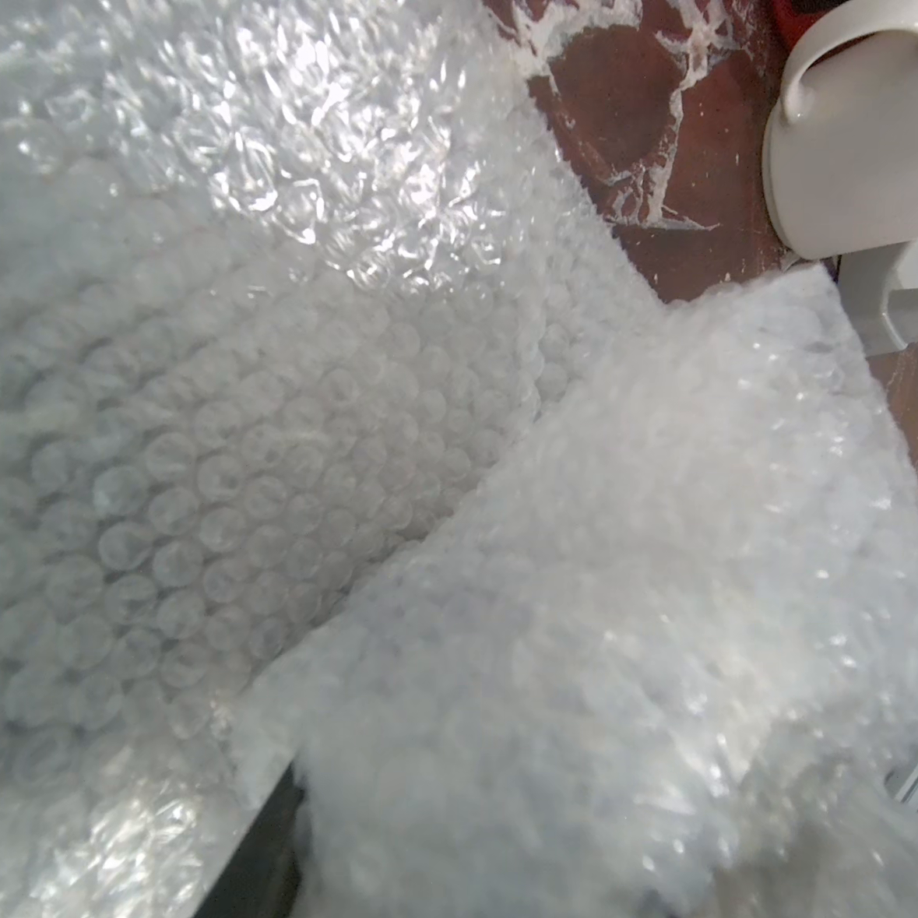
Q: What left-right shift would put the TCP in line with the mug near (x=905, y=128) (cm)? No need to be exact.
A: 19 cm right.
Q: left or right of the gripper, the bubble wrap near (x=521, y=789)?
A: Right.
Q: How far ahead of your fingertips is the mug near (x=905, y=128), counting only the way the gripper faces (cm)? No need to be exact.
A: Approx. 18 cm.
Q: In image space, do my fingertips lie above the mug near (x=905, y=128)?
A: No.
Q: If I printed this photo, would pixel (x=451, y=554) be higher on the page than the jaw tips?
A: Yes.
